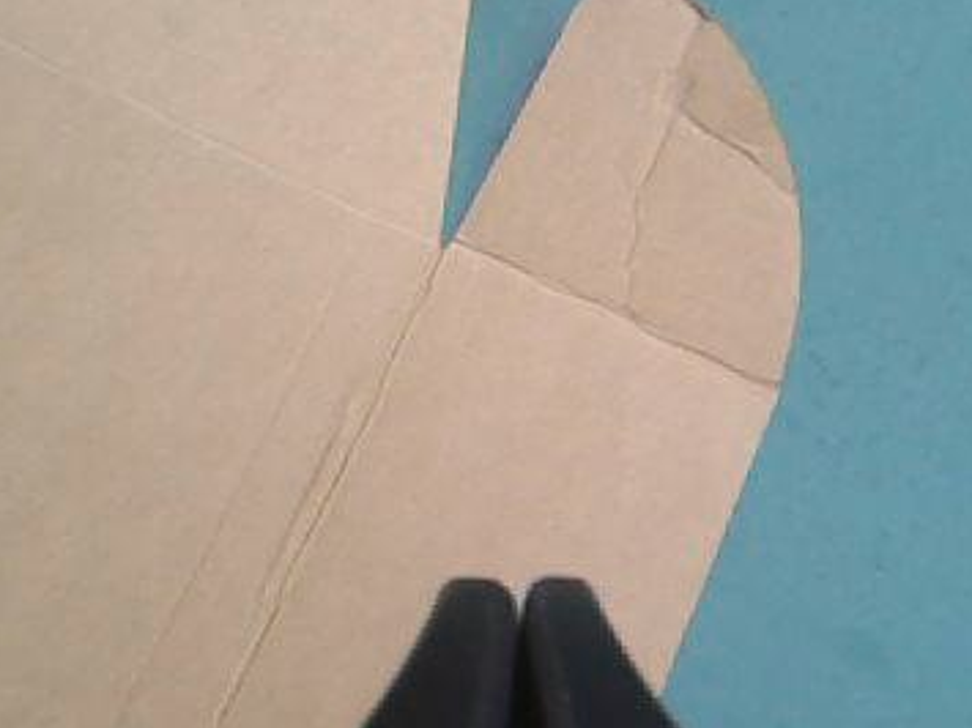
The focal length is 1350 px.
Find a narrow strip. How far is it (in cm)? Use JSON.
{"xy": [557, 442], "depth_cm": 36.1}
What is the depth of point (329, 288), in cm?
36.4
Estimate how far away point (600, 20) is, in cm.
38.9
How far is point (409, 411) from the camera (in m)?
0.358
